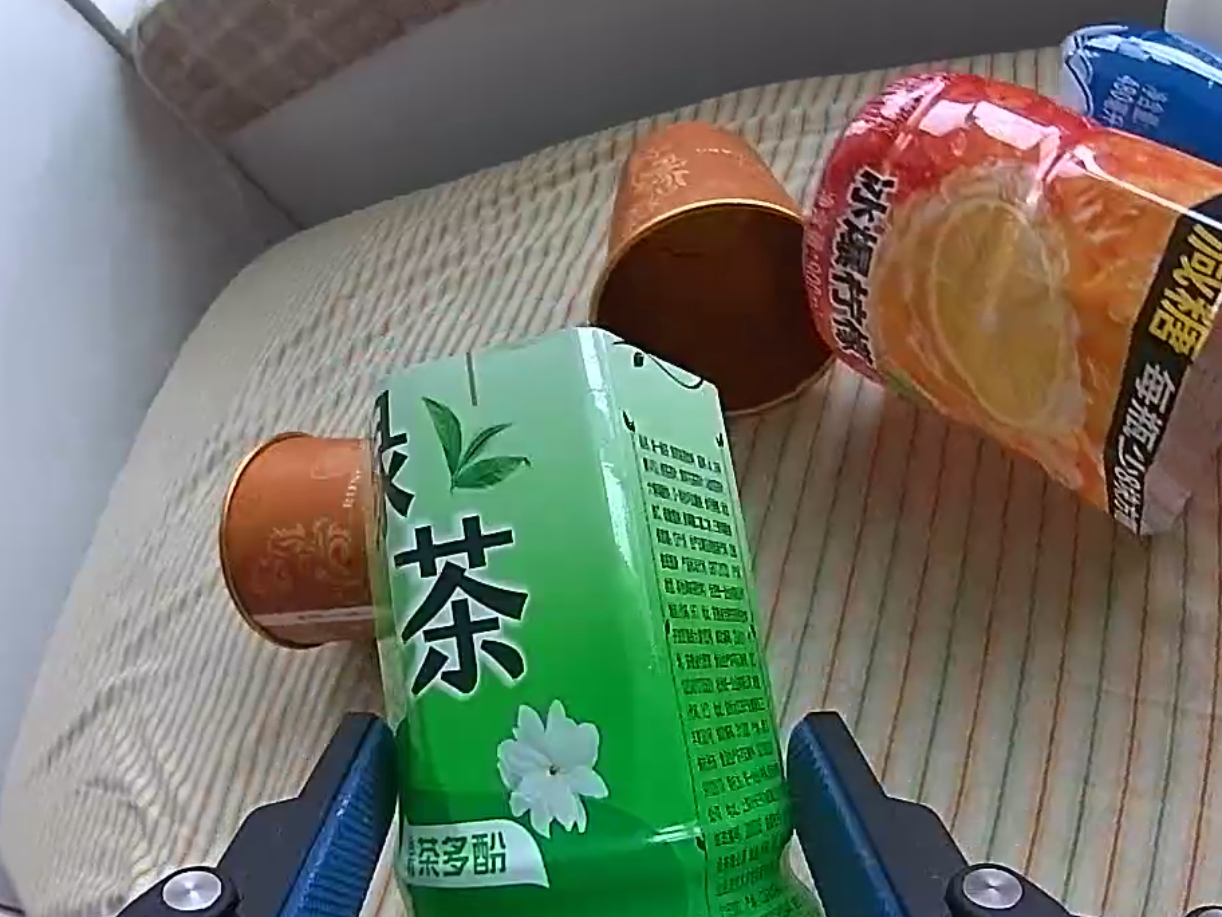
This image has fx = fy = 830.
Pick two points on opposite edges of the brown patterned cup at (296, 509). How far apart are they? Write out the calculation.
True size ≈ 6.9 cm
Edges: (295, 646), (297, 433)
Size in the image = sqrt((297 - 295)^2 + (646 - 433)^2) = 213 px
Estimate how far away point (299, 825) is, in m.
0.086
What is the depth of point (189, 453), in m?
0.438
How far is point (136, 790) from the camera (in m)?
0.309
